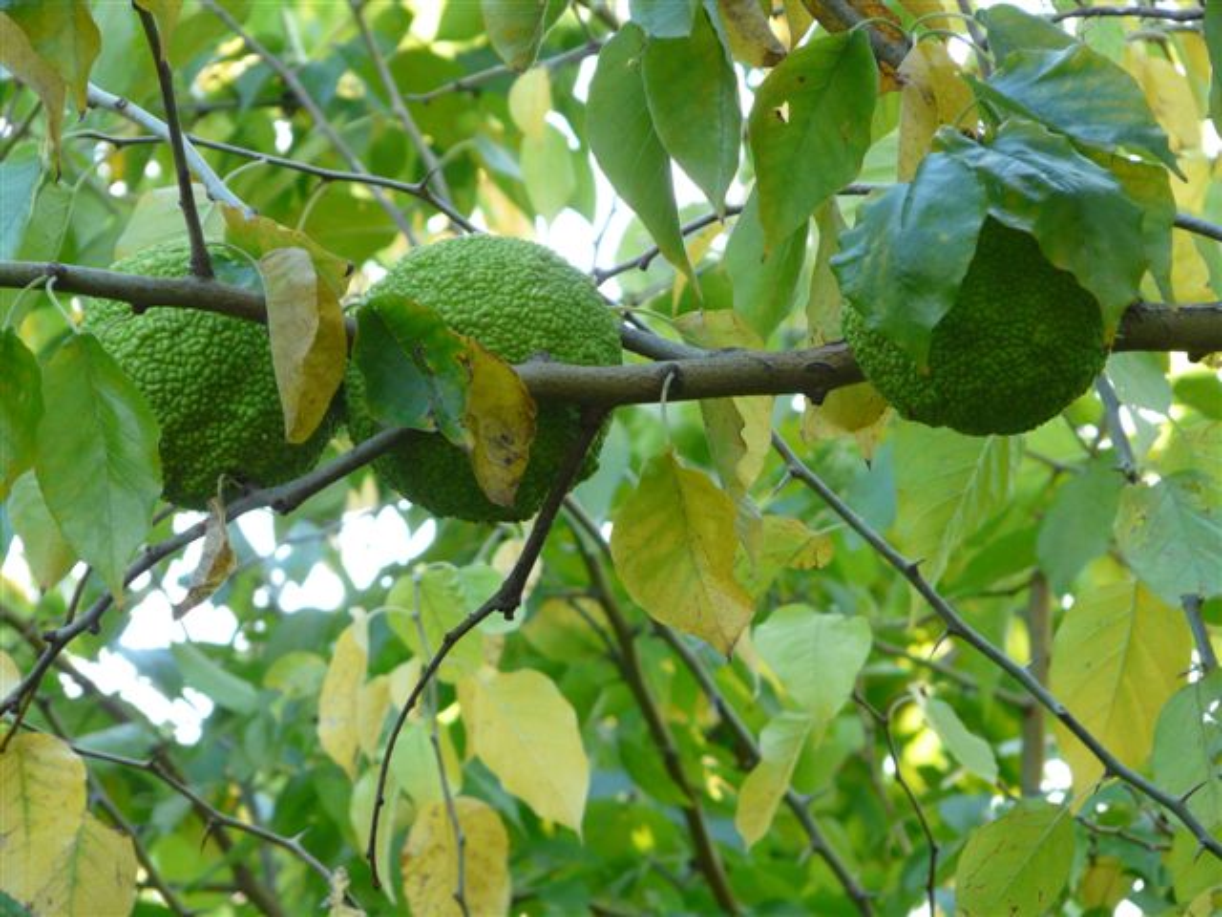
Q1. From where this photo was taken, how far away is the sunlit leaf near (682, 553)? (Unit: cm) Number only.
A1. 114.2

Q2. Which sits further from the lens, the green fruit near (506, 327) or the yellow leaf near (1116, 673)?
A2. yellow leaf

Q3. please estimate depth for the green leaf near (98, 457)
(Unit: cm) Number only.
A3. 105.0

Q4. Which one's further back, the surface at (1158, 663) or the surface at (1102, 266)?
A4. surface at (1158, 663)

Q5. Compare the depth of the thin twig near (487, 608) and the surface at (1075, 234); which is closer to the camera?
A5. surface at (1075, 234)

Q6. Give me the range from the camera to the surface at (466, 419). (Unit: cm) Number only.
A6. 103.4

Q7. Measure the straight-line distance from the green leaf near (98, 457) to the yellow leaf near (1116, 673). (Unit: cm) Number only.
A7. 54.9

